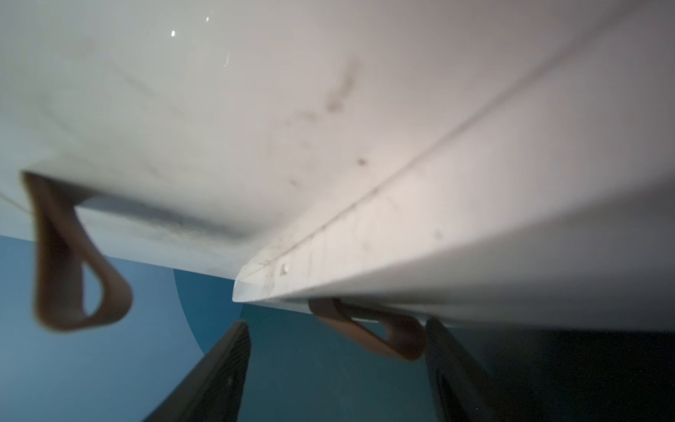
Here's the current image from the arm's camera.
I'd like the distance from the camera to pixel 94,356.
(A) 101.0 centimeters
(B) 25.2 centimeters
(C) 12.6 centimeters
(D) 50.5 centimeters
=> D
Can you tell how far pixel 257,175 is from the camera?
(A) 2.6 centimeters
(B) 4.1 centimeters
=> B
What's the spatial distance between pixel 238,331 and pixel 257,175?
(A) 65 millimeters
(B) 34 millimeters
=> A
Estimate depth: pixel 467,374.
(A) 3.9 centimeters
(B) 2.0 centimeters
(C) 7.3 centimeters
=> C
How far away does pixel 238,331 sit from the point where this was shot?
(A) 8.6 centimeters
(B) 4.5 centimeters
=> A
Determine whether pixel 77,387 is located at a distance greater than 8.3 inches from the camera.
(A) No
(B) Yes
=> B
